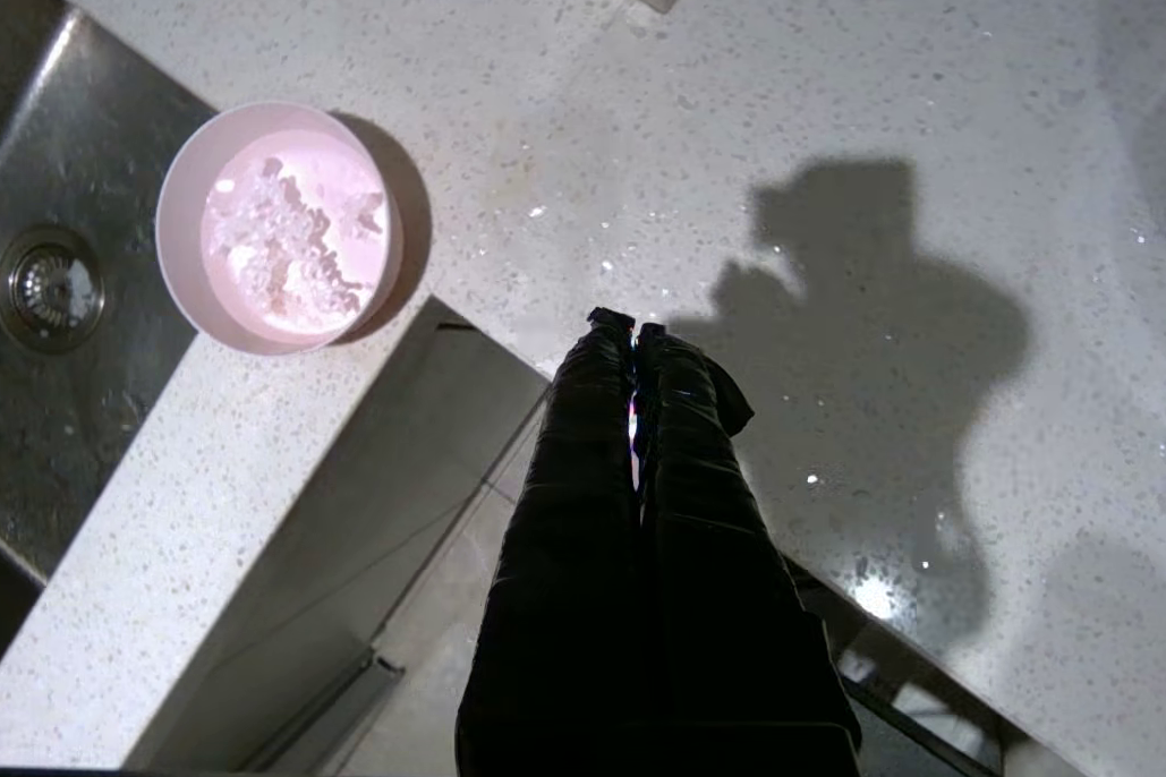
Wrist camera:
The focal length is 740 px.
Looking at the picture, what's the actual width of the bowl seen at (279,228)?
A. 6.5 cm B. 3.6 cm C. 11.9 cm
C
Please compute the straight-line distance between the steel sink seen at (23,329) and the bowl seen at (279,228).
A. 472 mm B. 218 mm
A
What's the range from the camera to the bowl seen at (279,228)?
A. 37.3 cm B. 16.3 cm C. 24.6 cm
A
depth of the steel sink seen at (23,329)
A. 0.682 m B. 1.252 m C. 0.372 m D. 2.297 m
A
